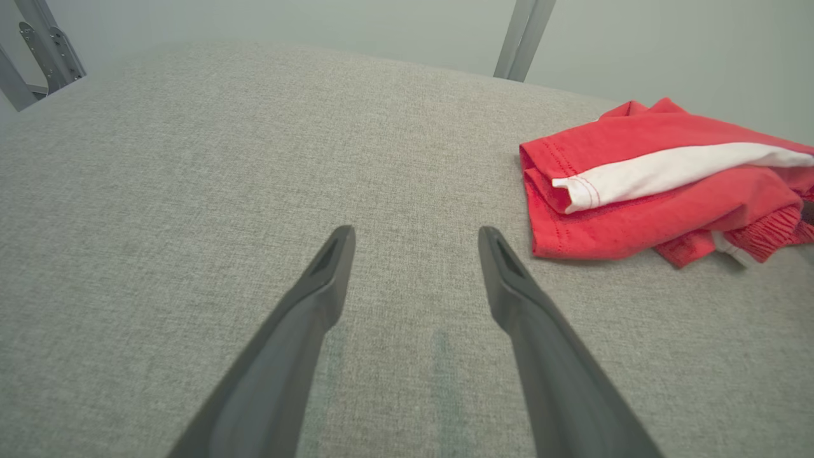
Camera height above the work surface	14.3 cm
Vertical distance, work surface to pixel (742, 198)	4.3 cm
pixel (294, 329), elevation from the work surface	7.0 cm
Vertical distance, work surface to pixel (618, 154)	3.5 cm
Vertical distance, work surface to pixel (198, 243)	0.0 cm
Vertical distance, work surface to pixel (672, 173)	4.0 cm
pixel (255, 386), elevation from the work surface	7.3 cm
